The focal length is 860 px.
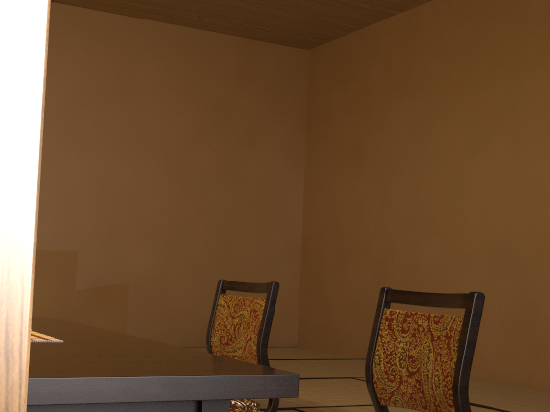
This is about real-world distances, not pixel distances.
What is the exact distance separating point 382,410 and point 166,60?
14.9 ft

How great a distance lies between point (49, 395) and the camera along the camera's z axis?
5.16 feet

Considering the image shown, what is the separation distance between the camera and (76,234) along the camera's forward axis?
627cm

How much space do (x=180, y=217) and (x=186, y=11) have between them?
156cm

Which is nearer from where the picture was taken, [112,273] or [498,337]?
[498,337]

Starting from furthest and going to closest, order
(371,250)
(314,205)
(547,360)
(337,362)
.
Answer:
(314,205), (371,250), (337,362), (547,360)

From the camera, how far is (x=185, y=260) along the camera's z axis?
22.0 ft

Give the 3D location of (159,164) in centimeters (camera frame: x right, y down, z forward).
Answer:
(-89, -32, 663)

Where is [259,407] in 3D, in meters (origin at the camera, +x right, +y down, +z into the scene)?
(-0.06, 0.75, 3.17)

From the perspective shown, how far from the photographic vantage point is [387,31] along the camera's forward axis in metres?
6.40

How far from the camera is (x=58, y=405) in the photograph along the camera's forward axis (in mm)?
1712

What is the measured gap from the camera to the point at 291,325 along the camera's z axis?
7.13 meters

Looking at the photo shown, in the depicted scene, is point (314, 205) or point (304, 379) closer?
point (304, 379)

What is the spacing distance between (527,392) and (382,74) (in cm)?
265

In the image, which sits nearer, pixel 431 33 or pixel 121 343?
pixel 121 343

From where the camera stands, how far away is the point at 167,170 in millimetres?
6658

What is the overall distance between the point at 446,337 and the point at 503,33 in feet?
11.2

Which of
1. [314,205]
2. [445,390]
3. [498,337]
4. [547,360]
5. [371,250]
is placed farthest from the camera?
[314,205]

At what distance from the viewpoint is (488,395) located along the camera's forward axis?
4.49 m

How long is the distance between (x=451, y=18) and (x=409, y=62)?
0.47 metres

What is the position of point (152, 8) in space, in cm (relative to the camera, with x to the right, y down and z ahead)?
(-90, -145, 635)

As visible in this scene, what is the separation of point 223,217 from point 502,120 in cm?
246

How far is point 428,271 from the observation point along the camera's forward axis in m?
5.78
